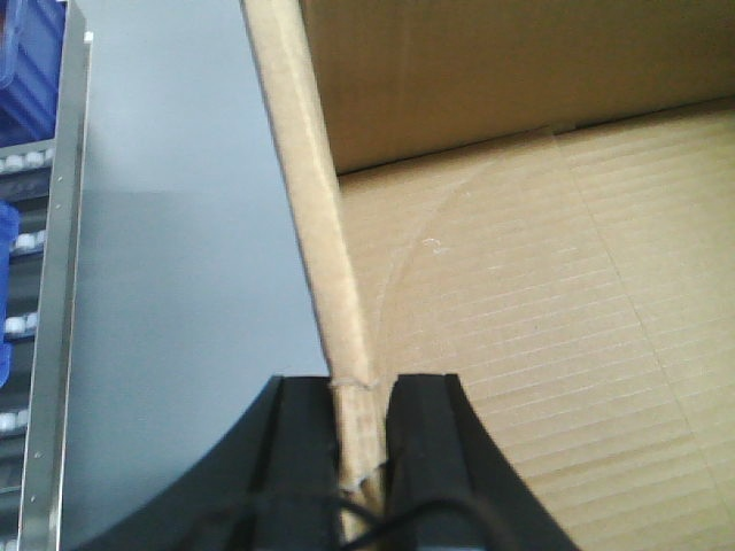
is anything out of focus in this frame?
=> Yes, the dark cable-like shape at the bottom is blurry.
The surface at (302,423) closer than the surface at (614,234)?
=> yes
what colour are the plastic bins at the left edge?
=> They're blue.
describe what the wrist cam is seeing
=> The camera is looking down at a cardboard box, with one wall's edge running down between the dark gripper fingers. The inside of the box looks empty in the part we can see. To the left there's a plain grey surface, then a metal rail with white rollers and some blue plastic at the edge.
